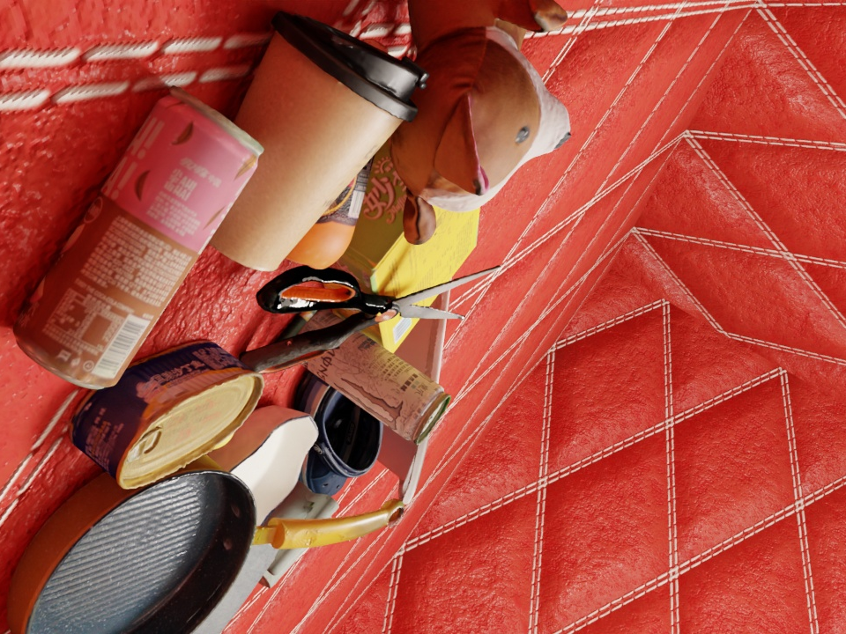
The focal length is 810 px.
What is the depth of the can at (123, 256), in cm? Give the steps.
Edge pixels: (221, 114), (52, 373)
Real size across the line of sight ~ 15.4 cm
Size in the image = sqrt((221 - 52)**2 + (373 - 114)**2) = 309 px
Depth = focal length * real size / size in the image = 810 * 15.4 / 309 = 40.4 cm
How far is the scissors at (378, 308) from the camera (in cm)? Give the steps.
Edge pixels: (240, 361), (499, 266)
Real size across the line of sight ~ 21.8 cm
Size in the image = sqrt((499 - 240)**2 + (361 - 266)**2) = 276 px
Depth = focal length * real size / size in the image = 810 * 21.8 / 276 = 64.0 cm
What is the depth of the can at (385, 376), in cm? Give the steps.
Edge pixels: (303, 327), (437, 422)
Real size across the line of sight ~ 15.1 cm
Size in the image = sqrt((437 - 303)**2 + (422 - 327)**2) = 164 px
Depth = focal length * real size / size in the image = 810 * 15.1 / 164 = 74.6 cm
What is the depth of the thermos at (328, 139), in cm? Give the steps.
Edge pixels: (351, 35), (261, 272)
Real size across the line of sight ~ 14.3 cm
Size in the image = sqrt((351 - 261)**2 + (272 - 35)**2) = 254 px
Depth = focal length * real size / size in the image = 810 * 14.3 / 254 = 45.6 cm
